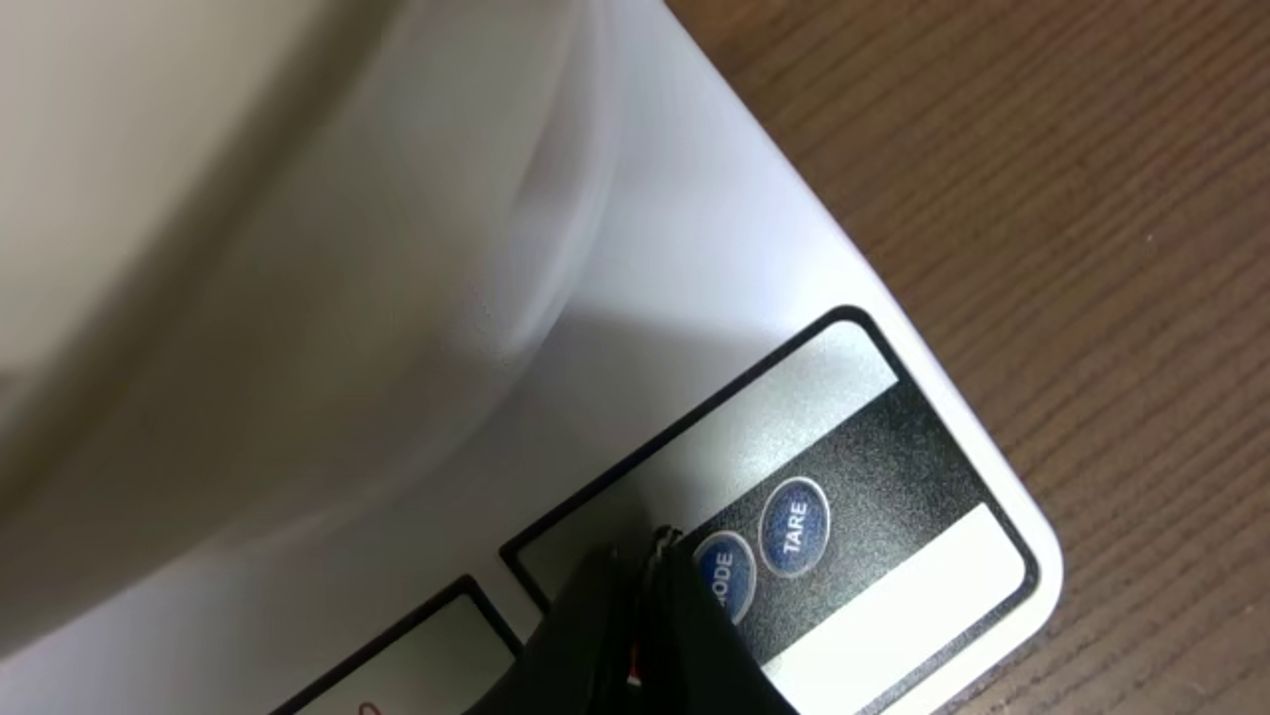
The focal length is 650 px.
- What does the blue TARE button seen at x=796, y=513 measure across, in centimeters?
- roughly 1.1 cm
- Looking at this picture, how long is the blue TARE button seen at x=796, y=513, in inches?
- roughly 0.6 in
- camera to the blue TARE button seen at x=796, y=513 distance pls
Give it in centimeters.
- roughly 10.0 cm
